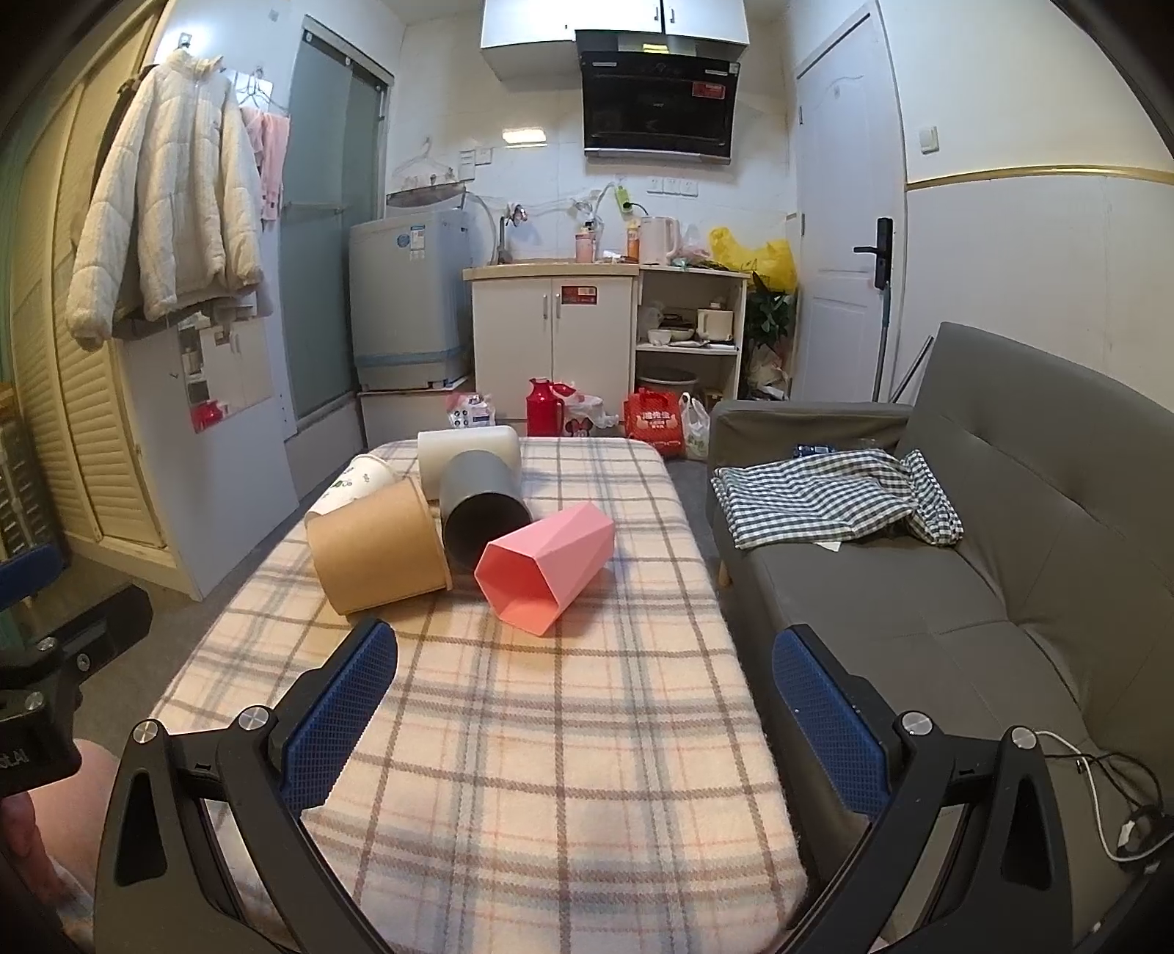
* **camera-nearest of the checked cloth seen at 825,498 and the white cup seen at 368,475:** the white cup
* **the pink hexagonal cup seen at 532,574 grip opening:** 6 centimeters
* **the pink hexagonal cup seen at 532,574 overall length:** 11 centimeters
